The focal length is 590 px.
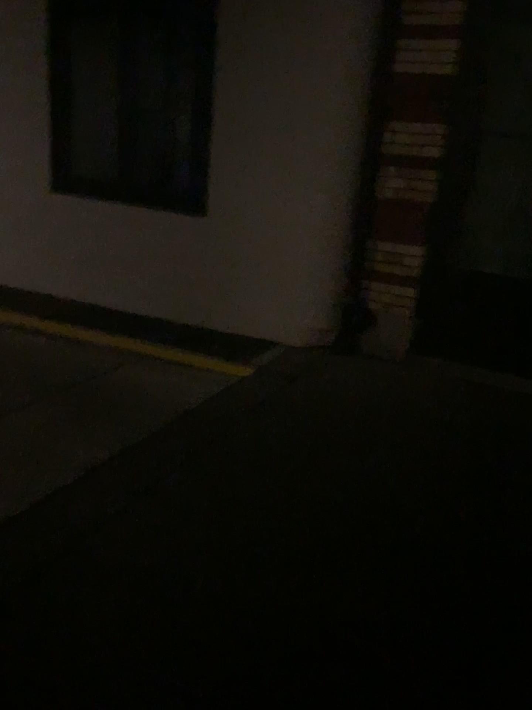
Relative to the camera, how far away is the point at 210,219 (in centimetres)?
447

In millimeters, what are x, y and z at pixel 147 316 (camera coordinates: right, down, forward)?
(-968, -254, 4863)

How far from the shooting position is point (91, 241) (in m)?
4.93

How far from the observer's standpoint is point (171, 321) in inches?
188

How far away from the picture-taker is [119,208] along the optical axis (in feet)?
15.7

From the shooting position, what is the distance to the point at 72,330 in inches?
176

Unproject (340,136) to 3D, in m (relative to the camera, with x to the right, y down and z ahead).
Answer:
(0.50, -1.38, 3.88)

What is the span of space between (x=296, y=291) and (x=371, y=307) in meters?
0.55

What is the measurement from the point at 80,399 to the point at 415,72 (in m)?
2.85

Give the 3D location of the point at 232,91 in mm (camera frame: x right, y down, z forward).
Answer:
(-224, -1781, 4137)

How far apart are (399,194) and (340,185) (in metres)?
0.39

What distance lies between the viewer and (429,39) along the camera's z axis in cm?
365

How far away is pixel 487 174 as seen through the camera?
3939mm

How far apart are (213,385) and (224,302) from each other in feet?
3.88

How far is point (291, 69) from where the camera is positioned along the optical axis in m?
3.91

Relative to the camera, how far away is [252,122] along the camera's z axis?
13.5 feet
